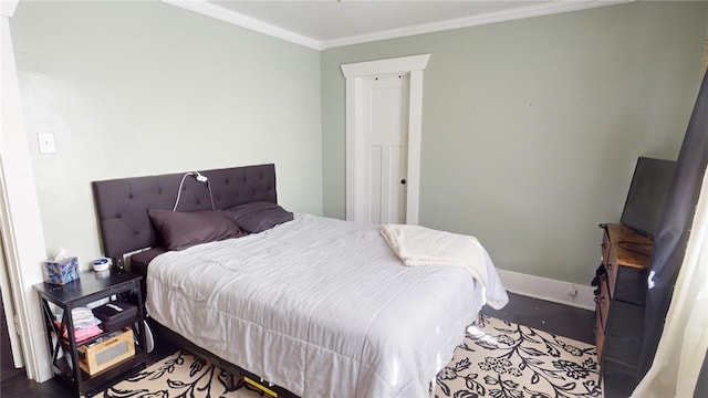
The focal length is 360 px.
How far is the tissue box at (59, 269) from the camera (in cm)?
207.4
